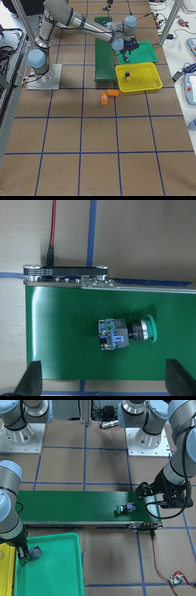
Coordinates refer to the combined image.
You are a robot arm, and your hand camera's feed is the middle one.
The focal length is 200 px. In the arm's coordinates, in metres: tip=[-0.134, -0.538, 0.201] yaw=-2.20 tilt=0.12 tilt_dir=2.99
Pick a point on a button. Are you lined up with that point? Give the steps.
Button: at (123, 332)
Spot straight below the gripper: (89, 310)
Error right in the picture ≈ 0.045 m
Error up in the picture ≈ -0.025 m
Picture right, in the arm's axes = (cos(yaw), sin(yaw)) = (cos(-2.20), sin(-2.20)) = (-0.589, -0.808)
Picture up, in the arm's axes = (-sin(yaw), cos(yaw)) = (0.808, -0.589)
Move = error right × picture right + error up × picture up = 0.045 × (-0.589, -0.808) + (-0.025) × (0.808, -0.589) = (-0.047, -0.022) m
Goal = tip + move = (-0.134, -0.538) + (-0.047, -0.022) = (-0.181, -0.560) m
Length of the move = √((-0.047)² + (-0.022)²) = 0.052 m
Lined up (within 0.02 m)? 0.052 ≥ 0.02, so no
